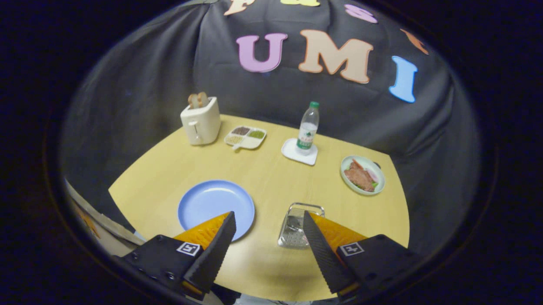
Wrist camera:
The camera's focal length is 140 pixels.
- Pick the farther one: the point at x=308, y=253 or the blue plate located at x=210, y=205.
(1) the point at x=308, y=253 (2) the blue plate located at x=210, y=205
- 2
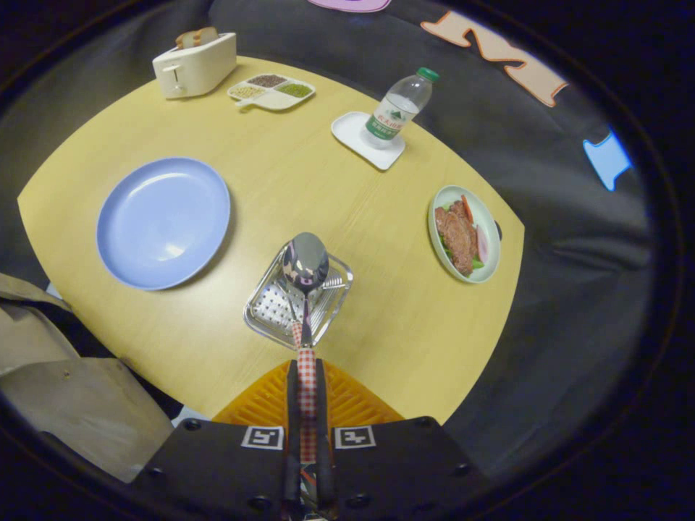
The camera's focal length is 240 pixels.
- Pick the farther one: the spoon located at x=305, y=268 or the white coaster located at x=357, y=137.
(1) the spoon (2) the white coaster
- 2
